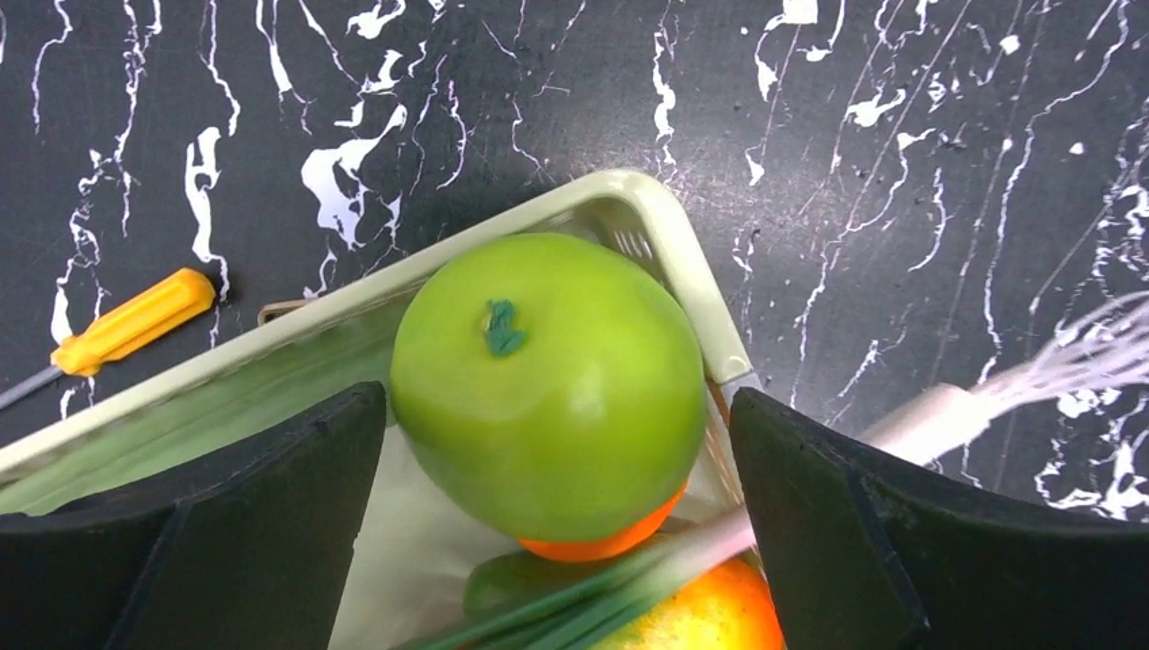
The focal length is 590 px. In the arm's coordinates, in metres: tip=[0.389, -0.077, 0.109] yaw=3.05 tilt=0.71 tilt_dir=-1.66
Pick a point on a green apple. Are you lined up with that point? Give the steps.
Green apple: at (548, 386)
Where the gripper would land if lowered vertically: (554, 400)
Offset right in the picture ≈ -0.001 m
Offset up in the picture ≈ 0.012 m
Picture right, in the arm's axes = (cos(yaw), sin(yaw)) = (cos(3.05), sin(3.05)) = (-0.996, 0.091)
Picture up, in the arm's axes = (-sin(yaw), cos(yaw)) = (-0.091, -0.996)
Move = offset right × picture right + offset up × picture up = -0.001 × (-0.996, 0.091) + 0.012 × (-0.091, -0.996) = (0.000, -0.012) m
Goal = tip + move = (0.389, -0.077) + (0.000, -0.012) = (0.389, -0.089) m
Length of the move = √(0.000² + (-0.012)²) = 0.012 m
Lined up (within 0.02 m)? 0.012 < 0.02, so yes
